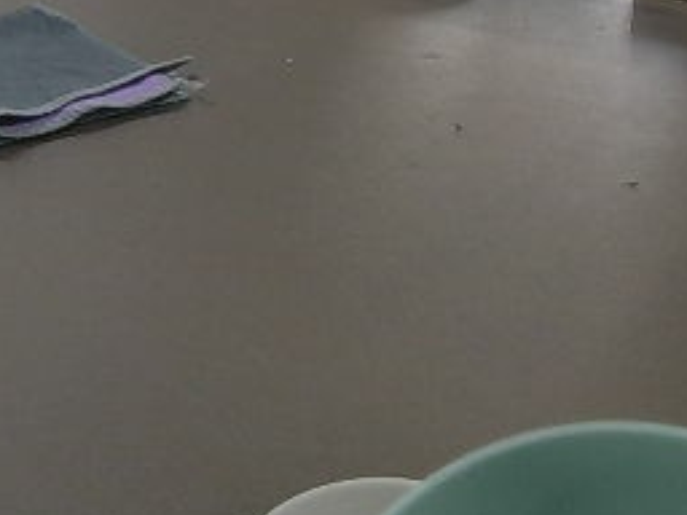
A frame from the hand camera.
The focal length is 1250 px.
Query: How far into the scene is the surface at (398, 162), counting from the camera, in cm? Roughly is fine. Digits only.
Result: 55
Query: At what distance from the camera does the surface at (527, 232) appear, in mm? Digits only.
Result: 494
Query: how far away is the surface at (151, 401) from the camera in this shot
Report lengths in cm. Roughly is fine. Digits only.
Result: 38
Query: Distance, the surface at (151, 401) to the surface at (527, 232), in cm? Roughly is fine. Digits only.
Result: 18
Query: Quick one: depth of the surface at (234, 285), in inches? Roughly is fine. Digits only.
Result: 17
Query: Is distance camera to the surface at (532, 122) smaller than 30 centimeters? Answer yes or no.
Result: No
